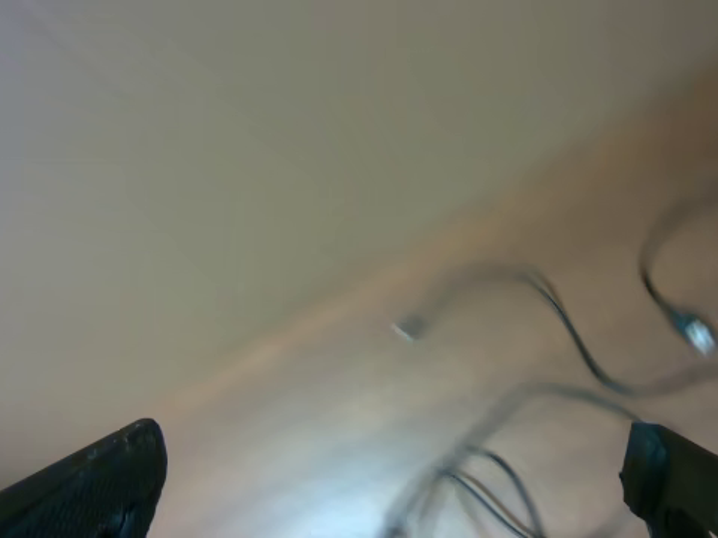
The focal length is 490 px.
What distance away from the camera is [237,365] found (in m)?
0.675

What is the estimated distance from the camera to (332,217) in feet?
1.636

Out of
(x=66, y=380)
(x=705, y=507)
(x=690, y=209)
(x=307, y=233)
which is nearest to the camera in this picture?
(x=705, y=507)

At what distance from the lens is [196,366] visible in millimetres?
678

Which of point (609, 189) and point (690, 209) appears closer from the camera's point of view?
point (690, 209)

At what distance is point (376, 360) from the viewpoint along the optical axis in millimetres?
529

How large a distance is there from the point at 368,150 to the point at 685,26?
0.941 ft

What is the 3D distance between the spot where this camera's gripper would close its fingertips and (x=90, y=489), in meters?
0.052

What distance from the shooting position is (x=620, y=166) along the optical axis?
446 millimetres

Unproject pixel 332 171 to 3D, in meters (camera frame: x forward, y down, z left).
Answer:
(0.453, -0.091, 0.023)

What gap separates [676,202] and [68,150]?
511 millimetres

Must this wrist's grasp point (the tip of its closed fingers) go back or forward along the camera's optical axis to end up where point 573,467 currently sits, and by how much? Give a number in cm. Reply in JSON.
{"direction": "forward", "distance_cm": 26.5}

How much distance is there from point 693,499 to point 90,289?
0.571m

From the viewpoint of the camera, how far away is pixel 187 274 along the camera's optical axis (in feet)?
1.755

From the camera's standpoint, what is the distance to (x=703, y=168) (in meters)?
0.394

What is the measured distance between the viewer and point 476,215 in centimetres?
52.1

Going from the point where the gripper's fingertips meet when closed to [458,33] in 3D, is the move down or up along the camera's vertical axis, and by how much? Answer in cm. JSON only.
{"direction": "up", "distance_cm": 21.6}

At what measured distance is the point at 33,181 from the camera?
0.429m

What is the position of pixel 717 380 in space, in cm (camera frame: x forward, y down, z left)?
(32.4, 8.0, -25.7)

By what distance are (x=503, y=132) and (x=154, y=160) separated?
309mm

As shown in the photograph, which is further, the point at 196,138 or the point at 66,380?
the point at 66,380

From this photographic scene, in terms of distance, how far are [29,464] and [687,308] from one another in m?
0.962

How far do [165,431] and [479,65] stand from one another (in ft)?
2.066

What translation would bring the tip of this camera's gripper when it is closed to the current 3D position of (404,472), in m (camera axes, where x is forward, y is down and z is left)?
(0.353, 0.155, -0.035)

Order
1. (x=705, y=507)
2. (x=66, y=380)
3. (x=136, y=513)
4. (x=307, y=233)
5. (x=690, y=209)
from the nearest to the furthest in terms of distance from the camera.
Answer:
(x=705, y=507) < (x=136, y=513) < (x=690, y=209) < (x=307, y=233) < (x=66, y=380)

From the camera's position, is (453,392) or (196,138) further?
(453,392)

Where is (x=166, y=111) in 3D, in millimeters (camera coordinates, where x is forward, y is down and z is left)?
(393, -124, 150)
